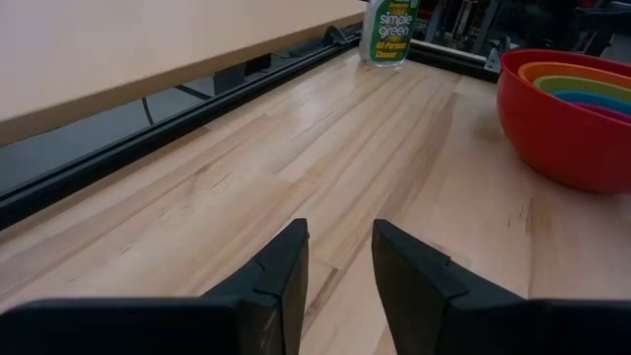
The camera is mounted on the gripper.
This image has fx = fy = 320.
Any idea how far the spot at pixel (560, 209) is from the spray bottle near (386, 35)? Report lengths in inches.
Around 17.0 inches
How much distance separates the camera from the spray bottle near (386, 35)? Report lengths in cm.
Around 61.8 centimeters
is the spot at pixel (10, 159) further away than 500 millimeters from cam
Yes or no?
No
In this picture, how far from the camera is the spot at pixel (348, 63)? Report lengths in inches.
Around 25.5 inches
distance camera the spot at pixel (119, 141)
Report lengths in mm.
Around 350 millimeters
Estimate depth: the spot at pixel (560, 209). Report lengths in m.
Around 0.353 meters
